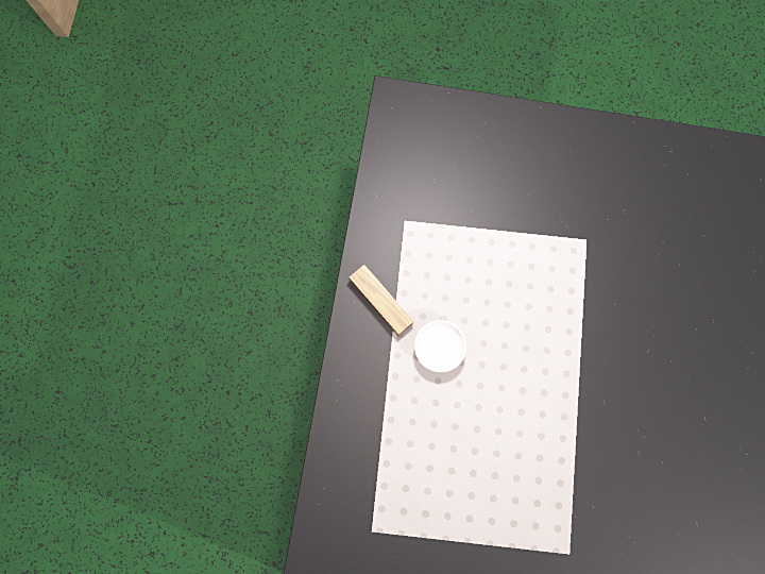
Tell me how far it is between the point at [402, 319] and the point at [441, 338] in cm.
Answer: Roughly 7.3 centimetres.
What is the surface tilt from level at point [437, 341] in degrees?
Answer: Roughly 1°.
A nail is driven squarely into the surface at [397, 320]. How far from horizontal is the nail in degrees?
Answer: Roughly 89°.
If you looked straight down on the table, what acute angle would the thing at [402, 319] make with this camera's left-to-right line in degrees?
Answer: Roughly 49°.
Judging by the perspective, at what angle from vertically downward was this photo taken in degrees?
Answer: Roughly 11°.
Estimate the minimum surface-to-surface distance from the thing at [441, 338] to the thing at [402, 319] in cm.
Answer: Roughly 1.8 centimetres.
